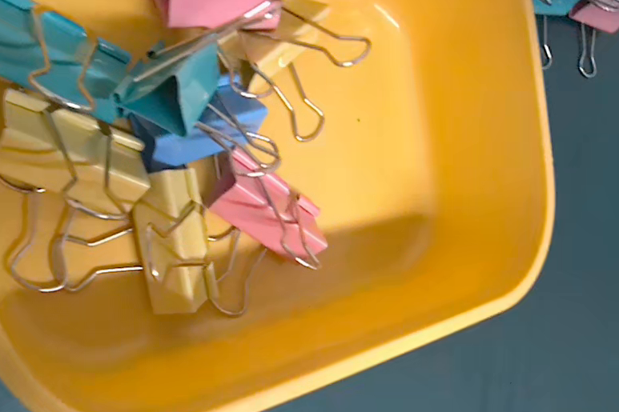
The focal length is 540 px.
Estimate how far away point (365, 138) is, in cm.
26.4
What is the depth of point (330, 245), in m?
0.25
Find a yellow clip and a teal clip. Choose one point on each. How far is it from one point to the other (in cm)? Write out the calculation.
Yellow clip: at (27, 158), depth ≈ 17.1 cm
Teal clip: at (6, 51), depth ≈ 17.2 cm
Gap in the image plane ≈ 3.3 cm
Depth gap = 17.2 - 17.1 = 0.1 cm
Straight-line distance = √(gap in the image plane² + depth gap²) = √(3.3² + 0.1²) = 3.3 cm
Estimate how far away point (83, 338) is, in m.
0.20
